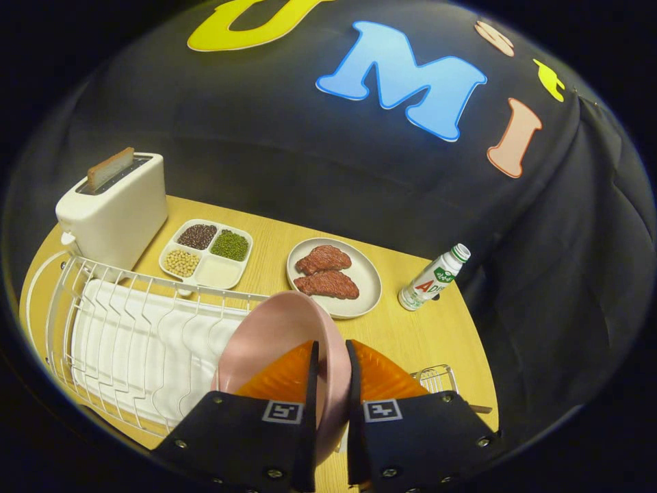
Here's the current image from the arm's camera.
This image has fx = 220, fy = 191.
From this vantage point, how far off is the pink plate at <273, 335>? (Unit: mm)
around 203 mm

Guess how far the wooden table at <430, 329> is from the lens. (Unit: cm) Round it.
around 44 cm

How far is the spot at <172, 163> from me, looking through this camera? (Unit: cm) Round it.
around 43 cm

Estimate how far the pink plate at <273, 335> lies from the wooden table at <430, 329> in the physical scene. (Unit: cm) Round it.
around 39 cm

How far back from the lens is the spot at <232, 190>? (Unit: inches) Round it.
around 20 in

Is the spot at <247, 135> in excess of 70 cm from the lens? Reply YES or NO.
NO

